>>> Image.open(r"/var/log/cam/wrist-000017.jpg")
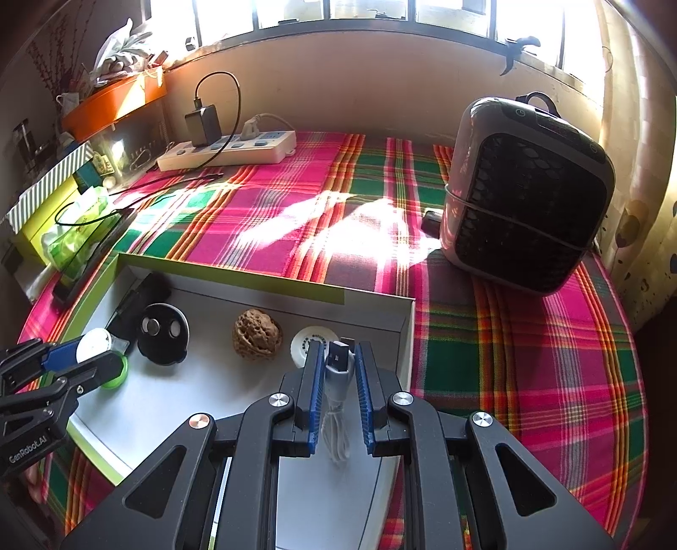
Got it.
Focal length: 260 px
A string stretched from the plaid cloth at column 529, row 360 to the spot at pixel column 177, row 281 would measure 26.4 cm.
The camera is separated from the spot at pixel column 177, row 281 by 17.4 cm.
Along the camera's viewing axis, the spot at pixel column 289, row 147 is 34.0 cm out.
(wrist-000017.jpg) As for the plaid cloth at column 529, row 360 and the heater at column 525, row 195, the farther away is the plaid cloth.
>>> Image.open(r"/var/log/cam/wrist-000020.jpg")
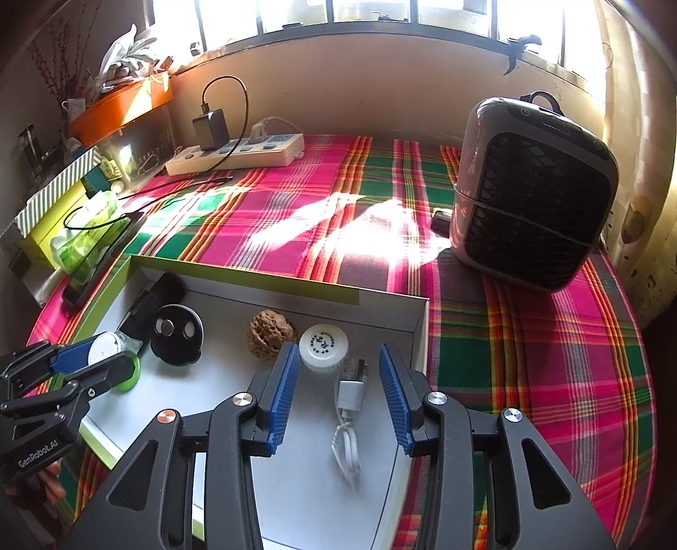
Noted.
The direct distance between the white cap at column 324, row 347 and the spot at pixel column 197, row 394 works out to 8.9 cm.
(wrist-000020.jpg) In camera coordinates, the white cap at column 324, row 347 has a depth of 13.5 cm.
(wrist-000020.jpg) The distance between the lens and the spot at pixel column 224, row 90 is 38.9 cm.
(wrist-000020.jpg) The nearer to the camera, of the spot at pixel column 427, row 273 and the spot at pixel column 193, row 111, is the spot at pixel column 427, row 273.
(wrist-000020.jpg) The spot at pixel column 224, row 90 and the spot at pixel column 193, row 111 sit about 9.8 cm from each other.
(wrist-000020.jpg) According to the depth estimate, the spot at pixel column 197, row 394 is 13.7 cm from the camera.
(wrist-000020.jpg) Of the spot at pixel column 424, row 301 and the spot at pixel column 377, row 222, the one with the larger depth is the spot at pixel column 377, row 222.
